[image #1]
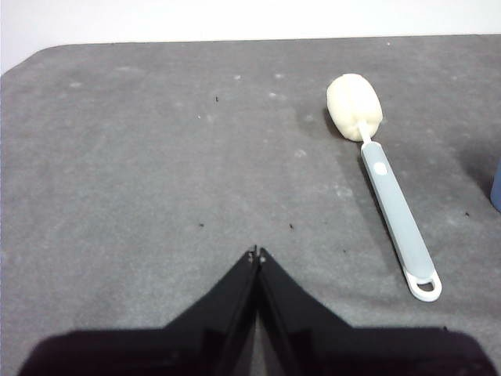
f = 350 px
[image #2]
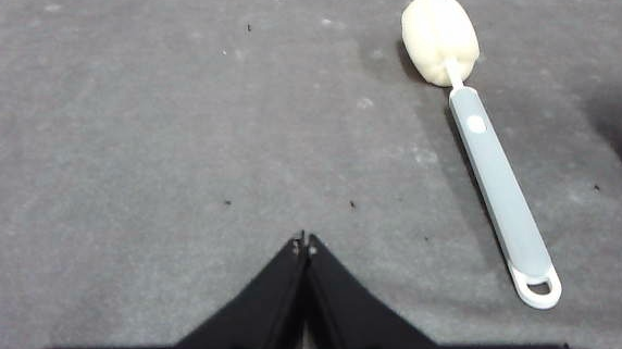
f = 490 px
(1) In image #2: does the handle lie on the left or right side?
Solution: right
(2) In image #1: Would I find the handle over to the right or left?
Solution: right
